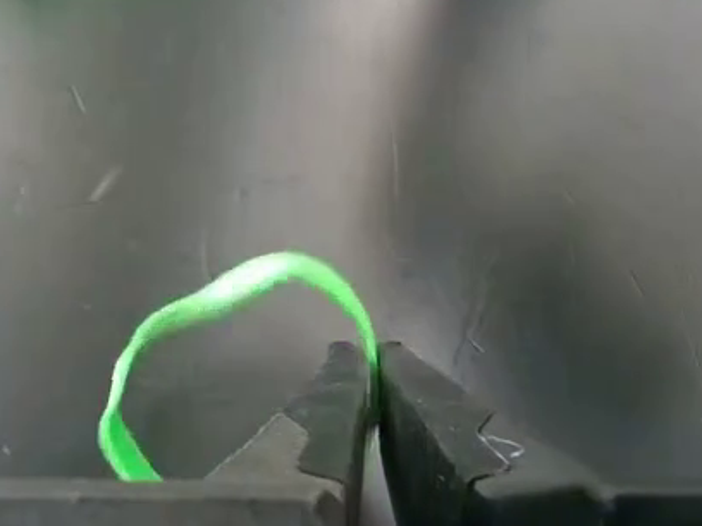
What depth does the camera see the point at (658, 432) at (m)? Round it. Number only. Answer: 0.13
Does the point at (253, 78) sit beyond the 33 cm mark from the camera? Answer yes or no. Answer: no
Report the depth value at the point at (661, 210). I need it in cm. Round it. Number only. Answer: 16
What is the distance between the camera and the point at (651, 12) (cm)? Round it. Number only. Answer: 19
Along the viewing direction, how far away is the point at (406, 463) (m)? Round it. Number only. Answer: 0.08
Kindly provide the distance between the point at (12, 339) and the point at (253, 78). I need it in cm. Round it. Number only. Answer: 9
